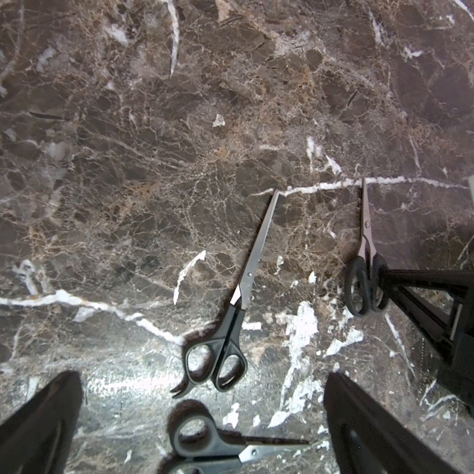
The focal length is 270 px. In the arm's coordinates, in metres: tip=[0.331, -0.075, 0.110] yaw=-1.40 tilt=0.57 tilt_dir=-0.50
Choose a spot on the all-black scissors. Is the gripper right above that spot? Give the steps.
All-black scissors: pixel (211, 455)
Where the gripper would land: (150, 309)
Gap right in the picture ≈ 0.044 m
Gap up in the picture ≈ -0.106 m
Picture right, in the arm's axes = (cos(yaw), sin(yaw)) = (cos(-1.40), sin(-1.40)) = (0.170, -0.985)
Picture up, in the arm's axes = (-sin(yaw), cos(yaw)) = (0.985, 0.170)
Move = gap right * picture right + gap up * picture up = 0.044 * (0.170, -0.985) + (-0.106) * (0.985, 0.170) = (-0.097, -0.061) m
New position = tip + move = (0.331, -0.075) + (-0.097, -0.061) = (0.234, -0.136) m
Length of the move = sqrt((-0.097)^2 + (-0.061)^2) = 0.115 m
Lined up (within 0.02 m)? 0.115 >= 0.02, so no
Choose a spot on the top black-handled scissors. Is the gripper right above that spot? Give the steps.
Top black-handled scissors: pixel (361, 277)
Where the gripper would land: (150, 309)
Gap right in the picture ≈ 0.196 m
Gap up in the picture ≈ 0.009 m
Picture right, in the arm's axes = (cos(yaw), sin(yaw)) = (cos(-1.40), sin(-1.40)) = (0.170, -0.985)
Picture up, in the arm's axes = (-sin(yaw), cos(yaw)) = (0.985, 0.170)
Move = gap right * picture right + gap up * picture up = 0.196 * (0.170, -0.985) + 0.009 * (0.985, 0.170) = (0.042, -0.192) m
New position = tip + move = (0.331, -0.075) + (0.042, -0.192) = (0.373, -0.267) m
Length of the move = sqrt(0.042^2 + (-0.192)^2) = 0.197 m
Lined up (within 0.02 m)? 0.197 >= 0.02, so no
